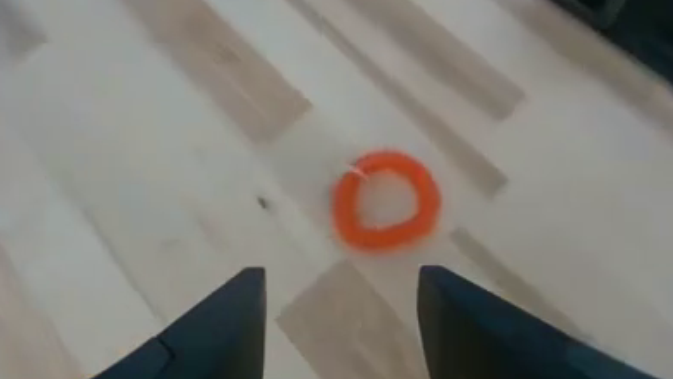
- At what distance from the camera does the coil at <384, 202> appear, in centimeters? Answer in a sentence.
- In camera coordinates, the coil at <384, 202> has a depth of 29.0 centimeters.
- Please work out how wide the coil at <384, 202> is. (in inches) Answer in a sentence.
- For the coil at <384, 202>, the width is 2.2 inches.
